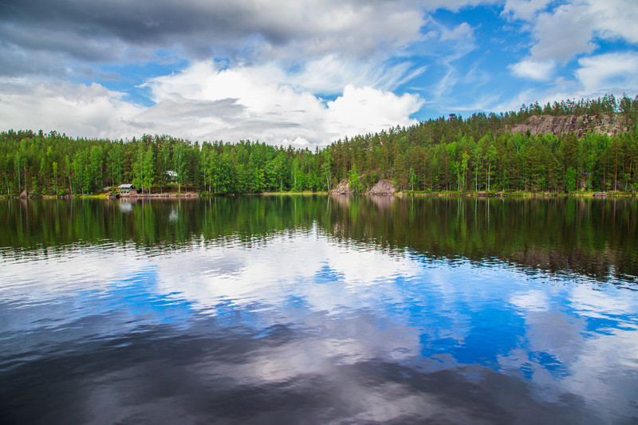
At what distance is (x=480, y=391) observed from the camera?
11.0m

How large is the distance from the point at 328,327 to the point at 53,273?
20622 millimetres

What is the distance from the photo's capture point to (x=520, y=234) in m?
41.2

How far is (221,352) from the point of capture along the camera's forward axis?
1362 cm

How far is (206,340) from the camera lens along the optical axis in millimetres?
14570

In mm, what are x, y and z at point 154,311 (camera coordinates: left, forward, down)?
(8095, 18047, 4861)

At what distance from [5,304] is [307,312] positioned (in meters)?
15.6

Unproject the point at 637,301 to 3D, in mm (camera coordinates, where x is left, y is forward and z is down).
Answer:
(-16501, 19016, 4585)

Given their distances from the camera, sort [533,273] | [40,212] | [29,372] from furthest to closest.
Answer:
1. [40,212]
2. [533,273]
3. [29,372]

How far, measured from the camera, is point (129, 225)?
52844 millimetres

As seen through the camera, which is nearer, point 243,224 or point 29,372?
point 29,372

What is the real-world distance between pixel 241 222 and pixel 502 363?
49.2 metres

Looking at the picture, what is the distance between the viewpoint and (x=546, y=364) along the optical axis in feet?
41.7

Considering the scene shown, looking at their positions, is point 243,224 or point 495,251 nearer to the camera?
point 495,251

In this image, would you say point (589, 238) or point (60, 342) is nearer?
point (60, 342)

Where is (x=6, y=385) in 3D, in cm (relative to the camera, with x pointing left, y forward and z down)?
(972, 1143, 539)

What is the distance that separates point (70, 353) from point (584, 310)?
881 inches

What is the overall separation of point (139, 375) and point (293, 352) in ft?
17.1

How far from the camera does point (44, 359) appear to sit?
1320 cm

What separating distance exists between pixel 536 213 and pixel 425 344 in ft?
209

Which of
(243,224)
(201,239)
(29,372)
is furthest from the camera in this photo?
(243,224)

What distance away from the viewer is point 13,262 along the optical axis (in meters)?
28.4

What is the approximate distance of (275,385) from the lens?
1131 centimetres
